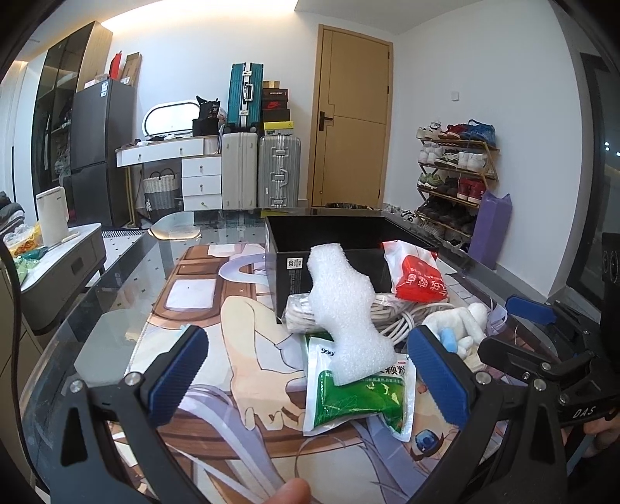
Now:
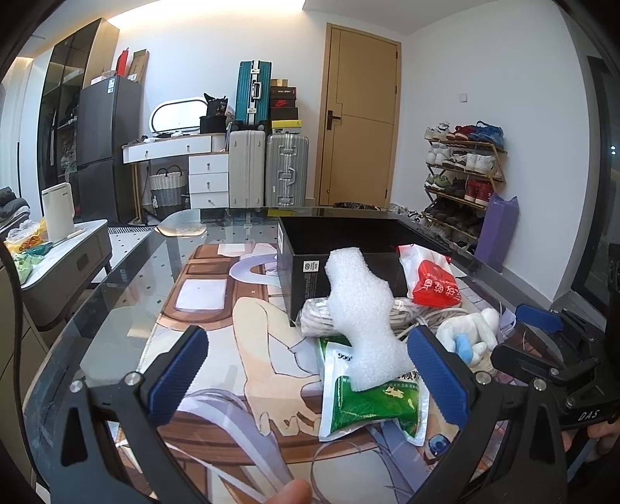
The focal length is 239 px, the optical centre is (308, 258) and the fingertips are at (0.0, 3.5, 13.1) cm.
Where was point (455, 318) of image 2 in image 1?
[441, 312]
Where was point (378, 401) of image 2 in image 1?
[361, 395]
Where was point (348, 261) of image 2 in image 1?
[328, 256]
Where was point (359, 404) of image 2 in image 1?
[342, 398]
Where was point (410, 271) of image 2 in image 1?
[395, 267]
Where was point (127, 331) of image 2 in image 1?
[124, 333]
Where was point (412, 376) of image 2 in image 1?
[397, 371]
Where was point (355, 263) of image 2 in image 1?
[335, 258]
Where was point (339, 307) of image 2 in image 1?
[320, 302]
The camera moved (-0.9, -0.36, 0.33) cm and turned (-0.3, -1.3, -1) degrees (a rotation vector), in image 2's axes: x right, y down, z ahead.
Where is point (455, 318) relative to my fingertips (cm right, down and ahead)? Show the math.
Same point in image 1: (441, 312)
Lens distortion: too large to triangulate
Estimated depth ≈ 14.5 cm
Right of the camera ≈ 10.7 cm
Down from the camera ≈ 4.4 cm
Offset = (right, down, depth) - fingertips = (10.7, 4.4, 14.5) - (0.0, 3.5, 13.1) = (10.7, 0.9, 1.4) cm
Would closing now pinch that exact spot? no
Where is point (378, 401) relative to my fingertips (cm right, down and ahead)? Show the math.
Same point in image 1: (361, 395)
Lens distortion: too large to triangulate
Estimated depth ≈ 12.5 cm
Right of the camera ≈ 4.4 cm
Down from the camera ≈ 8.9 cm
Offset = (right, down, depth) - fingertips = (4.4, 8.9, 12.5) - (0.0, 3.5, 13.1) = (4.4, 5.4, -0.6) cm
Would closing now pinch that exact spot? no
